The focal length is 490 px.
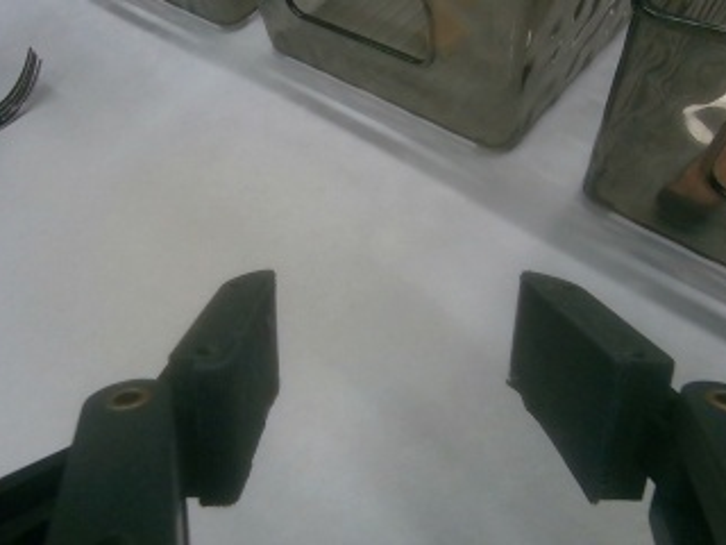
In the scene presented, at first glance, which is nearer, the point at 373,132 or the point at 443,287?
the point at 443,287

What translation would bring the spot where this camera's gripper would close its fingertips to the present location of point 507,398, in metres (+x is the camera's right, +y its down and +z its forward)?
(0.040, 0.033, 0.045)

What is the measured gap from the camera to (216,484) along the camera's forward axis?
7.2 cm

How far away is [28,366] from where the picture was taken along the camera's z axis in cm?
19.4

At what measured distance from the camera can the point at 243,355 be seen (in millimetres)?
75

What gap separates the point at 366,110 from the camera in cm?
23.3

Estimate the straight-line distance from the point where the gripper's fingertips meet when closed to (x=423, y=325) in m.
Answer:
0.065

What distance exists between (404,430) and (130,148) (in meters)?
0.197

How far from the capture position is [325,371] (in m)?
0.172

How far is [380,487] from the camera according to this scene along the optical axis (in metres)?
0.151

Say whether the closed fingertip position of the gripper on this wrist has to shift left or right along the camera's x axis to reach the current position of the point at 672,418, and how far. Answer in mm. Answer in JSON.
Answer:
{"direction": "right", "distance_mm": 37}

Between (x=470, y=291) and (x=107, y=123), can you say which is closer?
(x=470, y=291)

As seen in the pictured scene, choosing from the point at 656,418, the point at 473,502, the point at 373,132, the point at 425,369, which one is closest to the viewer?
the point at 656,418

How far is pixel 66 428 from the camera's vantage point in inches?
6.99

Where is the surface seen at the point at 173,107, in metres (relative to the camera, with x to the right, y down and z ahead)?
(-0.101, -0.088, 0.260)

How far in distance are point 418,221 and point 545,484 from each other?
102 millimetres

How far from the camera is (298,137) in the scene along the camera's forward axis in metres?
0.232

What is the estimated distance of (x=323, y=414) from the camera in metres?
0.165

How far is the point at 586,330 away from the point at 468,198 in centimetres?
12.7

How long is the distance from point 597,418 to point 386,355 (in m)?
0.101

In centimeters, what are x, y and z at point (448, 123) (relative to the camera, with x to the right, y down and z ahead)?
(3.6, -6.4, 21.2)

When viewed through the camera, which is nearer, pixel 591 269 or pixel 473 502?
pixel 473 502

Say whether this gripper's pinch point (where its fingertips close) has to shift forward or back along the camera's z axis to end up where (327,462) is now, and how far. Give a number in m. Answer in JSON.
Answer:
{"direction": "forward", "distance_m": 0.045}

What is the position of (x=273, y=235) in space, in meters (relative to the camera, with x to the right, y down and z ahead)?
(-0.038, -0.016, 0.206)

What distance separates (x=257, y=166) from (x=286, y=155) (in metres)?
0.015

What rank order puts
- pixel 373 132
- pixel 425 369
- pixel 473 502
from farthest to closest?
pixel 373 132 → pixel 425 369 → pixel 473 502

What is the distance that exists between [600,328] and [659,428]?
0.052 feet
